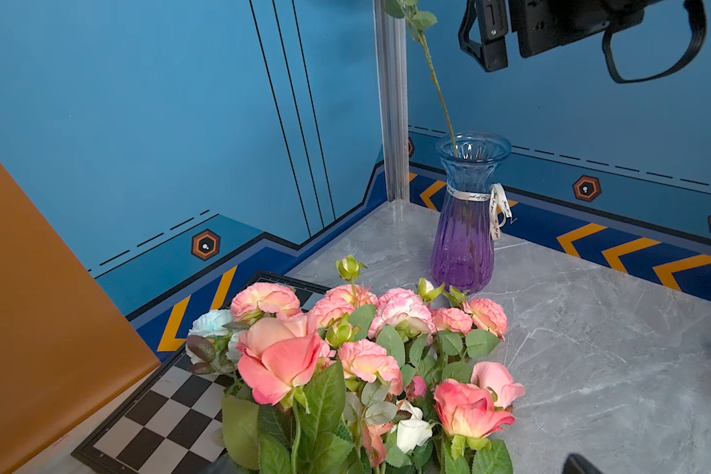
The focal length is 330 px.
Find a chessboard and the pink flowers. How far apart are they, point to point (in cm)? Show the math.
Chessboard: pixel (166, 420), depth: about 38.5 cm
Pink flowers: pixel (373, 353), depth: about 31.5 cm
Gap across the image: about 25.9 cm
Depth gap = 38.5 - 31.5 = 7.0 cm
Straight-line distance = sqrt(gap across the image^2 + depth gap^2) = sqrt(25.9^2 + 7.0^2) = 26.8 cm
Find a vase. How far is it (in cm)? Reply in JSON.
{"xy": [464, 224], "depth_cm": 49.0}
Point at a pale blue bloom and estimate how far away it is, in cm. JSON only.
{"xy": [211, 322], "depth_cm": 40.6}
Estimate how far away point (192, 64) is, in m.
0.423
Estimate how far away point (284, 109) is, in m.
0.546
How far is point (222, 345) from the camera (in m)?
0.400
